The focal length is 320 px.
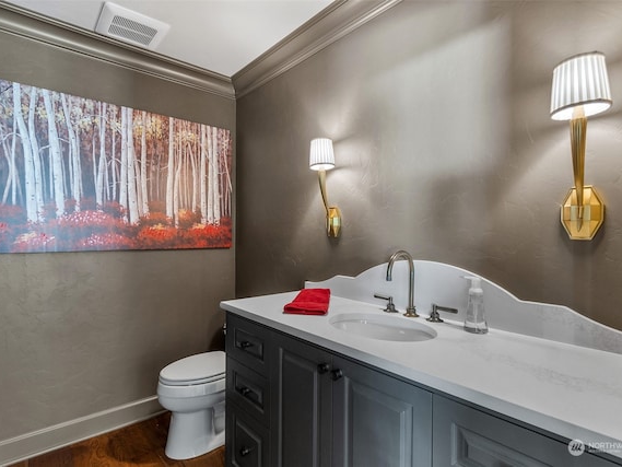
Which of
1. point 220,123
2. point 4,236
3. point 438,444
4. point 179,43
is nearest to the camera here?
point 438,444

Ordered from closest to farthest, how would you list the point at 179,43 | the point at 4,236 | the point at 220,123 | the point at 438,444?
the point at 438,444
the point at 4,236
the point at 179,43
the point at 220,123

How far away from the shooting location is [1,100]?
1649mm

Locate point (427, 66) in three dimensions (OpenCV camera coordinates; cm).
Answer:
(50, -72, 140)

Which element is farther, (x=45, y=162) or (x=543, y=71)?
(x=45, y=162)

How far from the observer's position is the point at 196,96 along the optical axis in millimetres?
2391

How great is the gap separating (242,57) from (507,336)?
223cm

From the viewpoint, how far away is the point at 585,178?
1027mm

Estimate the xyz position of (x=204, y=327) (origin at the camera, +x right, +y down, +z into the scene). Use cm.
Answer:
(-82, 72, 244)

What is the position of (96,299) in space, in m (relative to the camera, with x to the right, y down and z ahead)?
(-1.36, 0.42, 1.99)

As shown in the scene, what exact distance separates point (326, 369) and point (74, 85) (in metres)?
2.15

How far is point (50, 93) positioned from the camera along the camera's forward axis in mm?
1792

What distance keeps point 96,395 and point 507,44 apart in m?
2.78

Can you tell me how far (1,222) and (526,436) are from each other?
92.1 inches

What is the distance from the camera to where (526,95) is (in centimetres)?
113

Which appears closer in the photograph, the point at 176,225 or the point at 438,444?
the point at 438,444

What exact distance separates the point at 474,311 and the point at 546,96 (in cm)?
75

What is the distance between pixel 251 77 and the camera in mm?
2370

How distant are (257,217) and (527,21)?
182cm

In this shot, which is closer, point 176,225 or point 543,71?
point 543,71

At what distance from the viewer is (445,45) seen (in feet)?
4.42

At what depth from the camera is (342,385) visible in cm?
101

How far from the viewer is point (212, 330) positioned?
8.16 feet
